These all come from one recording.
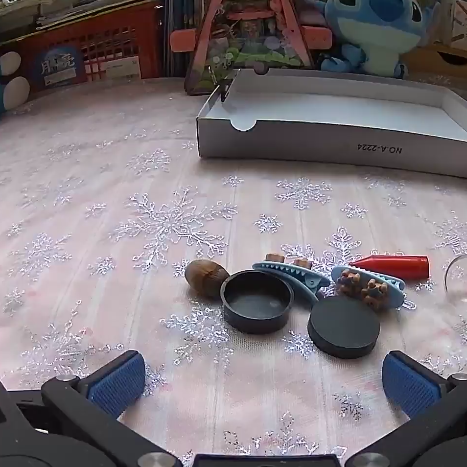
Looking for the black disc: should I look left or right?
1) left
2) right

2)

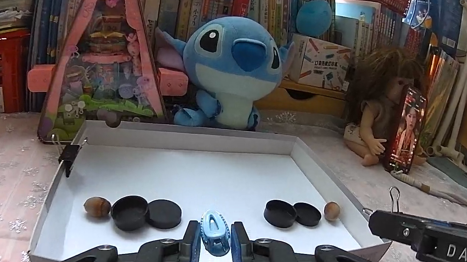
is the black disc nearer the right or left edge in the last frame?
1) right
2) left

2)

